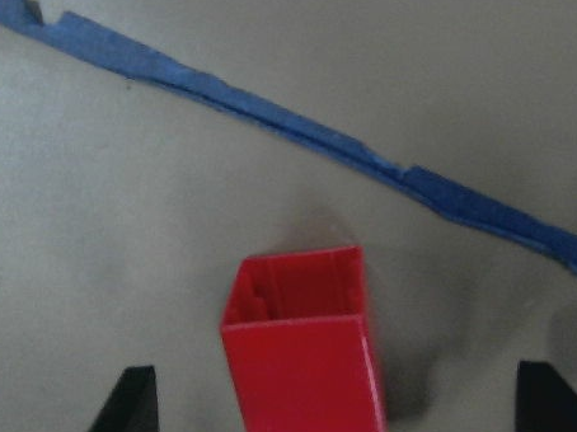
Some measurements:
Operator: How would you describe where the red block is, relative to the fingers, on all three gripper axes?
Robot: 0.9 cm to the left / 2.3 cm up / 3.5 cm back
